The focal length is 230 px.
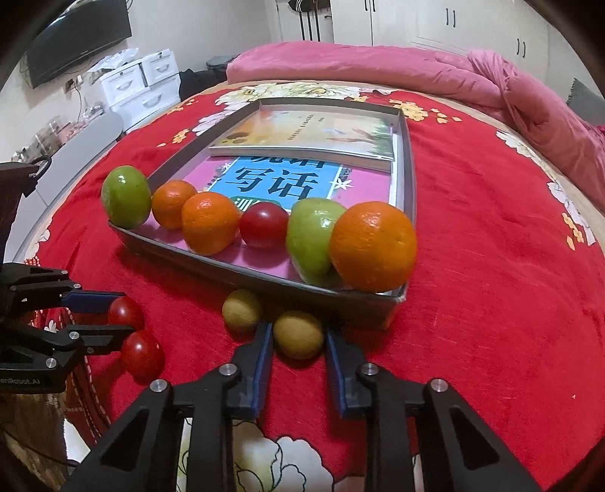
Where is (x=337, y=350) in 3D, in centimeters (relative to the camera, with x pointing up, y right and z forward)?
(-3.5, 1.5, 9.0)

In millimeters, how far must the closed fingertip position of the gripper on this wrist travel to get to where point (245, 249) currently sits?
63

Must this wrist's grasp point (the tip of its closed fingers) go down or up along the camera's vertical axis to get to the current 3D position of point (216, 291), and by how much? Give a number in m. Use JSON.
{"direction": "up", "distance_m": 0.020}

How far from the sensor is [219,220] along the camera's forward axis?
0.13 m

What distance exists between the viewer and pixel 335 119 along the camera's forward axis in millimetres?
265

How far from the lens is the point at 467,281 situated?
0.12m

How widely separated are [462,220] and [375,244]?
12.7cm

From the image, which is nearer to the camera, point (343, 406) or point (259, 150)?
point (343, 406)

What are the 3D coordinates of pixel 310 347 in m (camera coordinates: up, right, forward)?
(-0.038, 0.005, 0.103)

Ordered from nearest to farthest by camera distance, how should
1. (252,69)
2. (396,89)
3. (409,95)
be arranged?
1. (409,95)
2. (396,89)
3. (252,69)

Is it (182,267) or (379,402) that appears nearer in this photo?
(379,402)

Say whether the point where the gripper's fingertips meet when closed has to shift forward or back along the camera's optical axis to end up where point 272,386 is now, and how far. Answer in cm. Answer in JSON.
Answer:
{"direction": "back", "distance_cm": 2.5}

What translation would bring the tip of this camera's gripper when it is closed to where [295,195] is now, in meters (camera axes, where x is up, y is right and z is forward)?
(0.092, -0.005, 0.051)

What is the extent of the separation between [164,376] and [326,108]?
0.36m

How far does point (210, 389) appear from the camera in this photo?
6.5cm

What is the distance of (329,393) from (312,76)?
0.73 m

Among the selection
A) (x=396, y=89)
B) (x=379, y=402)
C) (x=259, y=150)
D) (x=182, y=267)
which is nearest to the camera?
(x=379, y=402)

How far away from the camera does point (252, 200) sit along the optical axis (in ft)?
0.59

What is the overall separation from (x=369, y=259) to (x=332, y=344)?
0.04 meters

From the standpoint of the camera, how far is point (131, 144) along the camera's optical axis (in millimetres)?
325

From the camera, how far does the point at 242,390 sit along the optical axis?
70 millimetres

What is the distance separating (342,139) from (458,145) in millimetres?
156

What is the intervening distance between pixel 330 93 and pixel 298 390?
47.1 cm

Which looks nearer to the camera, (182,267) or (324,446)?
(324,446)

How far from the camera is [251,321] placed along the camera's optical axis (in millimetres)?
115

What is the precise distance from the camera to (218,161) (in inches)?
9.11

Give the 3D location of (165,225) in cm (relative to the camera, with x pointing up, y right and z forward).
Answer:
(3.0, -10.4, 15.6)
